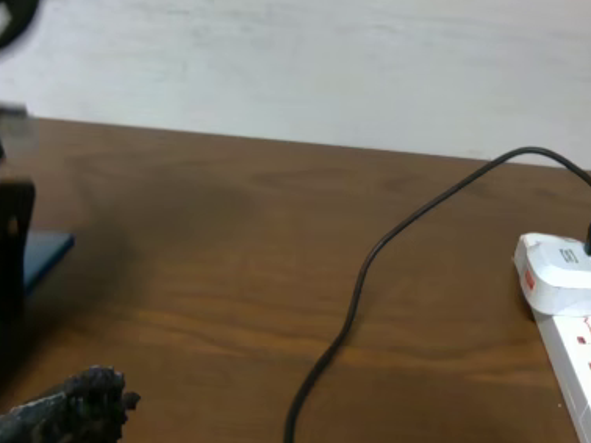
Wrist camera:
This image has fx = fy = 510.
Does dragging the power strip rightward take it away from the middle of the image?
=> yes
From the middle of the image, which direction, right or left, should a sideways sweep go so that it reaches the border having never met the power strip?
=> left
